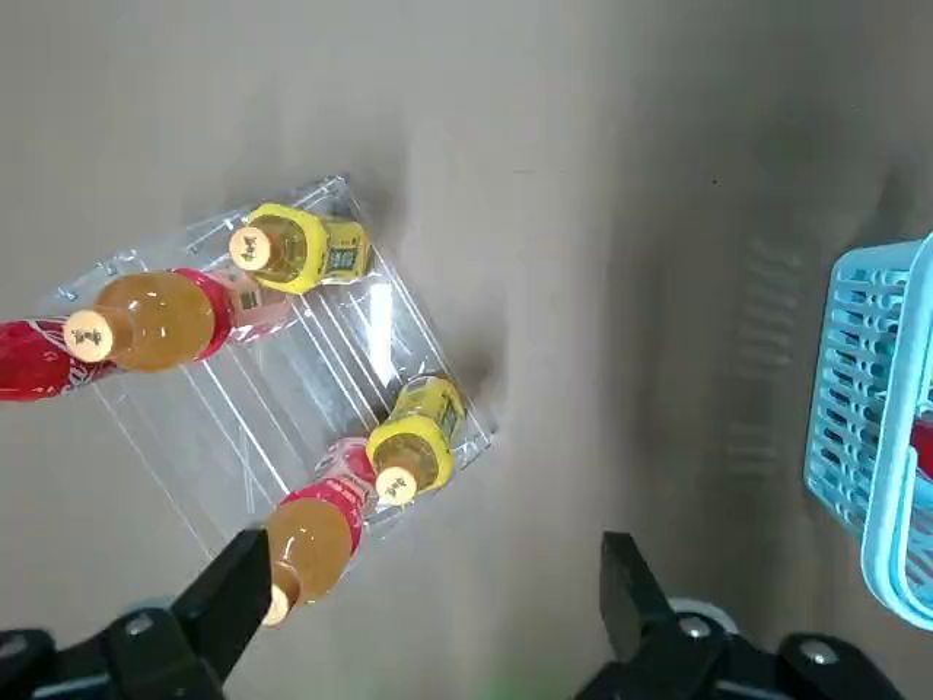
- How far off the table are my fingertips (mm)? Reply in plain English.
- I'd estimate 442mm.
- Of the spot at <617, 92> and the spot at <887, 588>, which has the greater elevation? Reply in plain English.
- The spot at <887, 588> is higher.
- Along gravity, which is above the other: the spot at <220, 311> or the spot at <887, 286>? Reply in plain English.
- It's the spot at <220, 311>.
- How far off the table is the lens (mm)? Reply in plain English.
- It's 585mm up.
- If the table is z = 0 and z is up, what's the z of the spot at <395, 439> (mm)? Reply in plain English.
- It's 178mm up.
